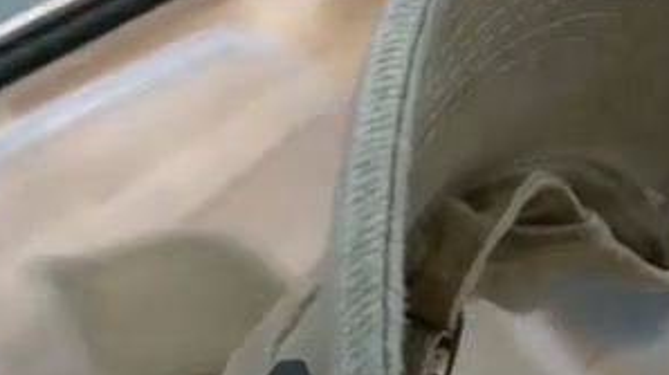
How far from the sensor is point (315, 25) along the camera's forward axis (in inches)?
22.31

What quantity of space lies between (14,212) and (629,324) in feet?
1.35

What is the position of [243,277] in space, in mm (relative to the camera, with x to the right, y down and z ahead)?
(-56, 55, 437)

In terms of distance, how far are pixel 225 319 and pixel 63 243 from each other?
10.7 cm

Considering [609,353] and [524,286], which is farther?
[609,353]

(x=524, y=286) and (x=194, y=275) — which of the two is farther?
(x=194, y=275)

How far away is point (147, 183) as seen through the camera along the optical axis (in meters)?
0.46

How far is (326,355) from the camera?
7.8cm

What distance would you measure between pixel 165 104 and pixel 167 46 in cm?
5.0

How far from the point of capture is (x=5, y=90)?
0.46m

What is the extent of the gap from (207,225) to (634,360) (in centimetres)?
29.9

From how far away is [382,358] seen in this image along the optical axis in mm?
74

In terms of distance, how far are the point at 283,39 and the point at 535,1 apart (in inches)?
16.30

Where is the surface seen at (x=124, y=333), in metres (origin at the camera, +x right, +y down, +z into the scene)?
(-0.118, 0.081, 0.391)

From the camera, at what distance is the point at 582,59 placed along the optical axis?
174mm

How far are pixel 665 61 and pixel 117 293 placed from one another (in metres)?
0.31

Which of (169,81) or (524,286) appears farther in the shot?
(169,81)

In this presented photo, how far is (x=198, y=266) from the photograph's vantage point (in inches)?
16.91

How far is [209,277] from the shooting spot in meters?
0.43

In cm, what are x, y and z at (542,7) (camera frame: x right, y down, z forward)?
(4.1, -3.5, 15.4)

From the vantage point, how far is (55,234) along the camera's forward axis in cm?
42.0
